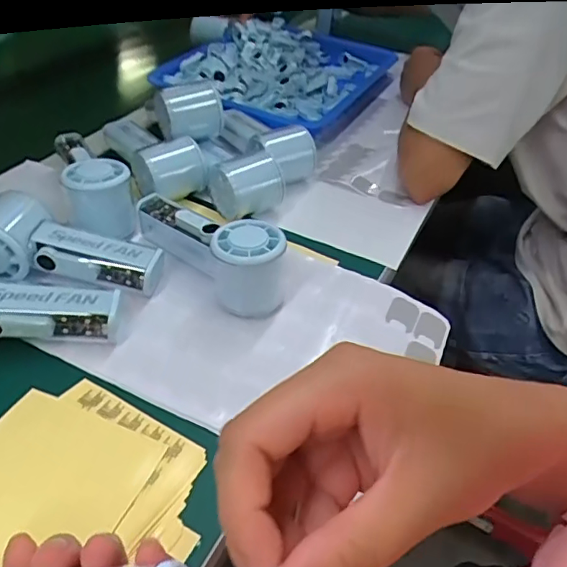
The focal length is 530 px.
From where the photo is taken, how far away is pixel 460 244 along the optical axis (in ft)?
2.633

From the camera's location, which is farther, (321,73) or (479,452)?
(321,73)

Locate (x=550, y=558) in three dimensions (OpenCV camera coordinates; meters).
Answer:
(0.109, 0.113, 0.219)

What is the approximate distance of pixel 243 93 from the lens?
2.309 ft

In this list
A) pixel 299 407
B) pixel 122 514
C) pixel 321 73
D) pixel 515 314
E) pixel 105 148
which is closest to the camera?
pixel 299 407

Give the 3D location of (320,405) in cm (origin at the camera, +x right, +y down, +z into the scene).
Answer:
(1.1, 3.8, 16.6)

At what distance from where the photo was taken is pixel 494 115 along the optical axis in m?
0.534

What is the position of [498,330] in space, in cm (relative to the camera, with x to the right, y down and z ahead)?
(28.9, 6.3, 71.9)

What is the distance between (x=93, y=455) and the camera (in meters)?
0.333

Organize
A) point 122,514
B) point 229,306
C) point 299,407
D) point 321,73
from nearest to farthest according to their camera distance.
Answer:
point 299,407, point 122,514, point 229,306, point 321,73

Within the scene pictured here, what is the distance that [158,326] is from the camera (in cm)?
41.6

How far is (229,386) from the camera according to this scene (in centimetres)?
37.2

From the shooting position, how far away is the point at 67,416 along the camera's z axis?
0.349m

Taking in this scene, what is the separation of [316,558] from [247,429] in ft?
0.135

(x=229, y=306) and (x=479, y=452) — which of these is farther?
(x=229, y=306)

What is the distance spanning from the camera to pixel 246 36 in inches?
32.81

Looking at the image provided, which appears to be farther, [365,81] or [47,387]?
[365,81]

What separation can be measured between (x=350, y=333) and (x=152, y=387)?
0.161 m

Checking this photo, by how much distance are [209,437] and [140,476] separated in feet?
0.162

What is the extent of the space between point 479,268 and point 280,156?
38.2cm

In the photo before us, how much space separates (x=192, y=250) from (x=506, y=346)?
480mm

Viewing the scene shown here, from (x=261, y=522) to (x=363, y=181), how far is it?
1.609ft

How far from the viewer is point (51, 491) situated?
0.319 metres
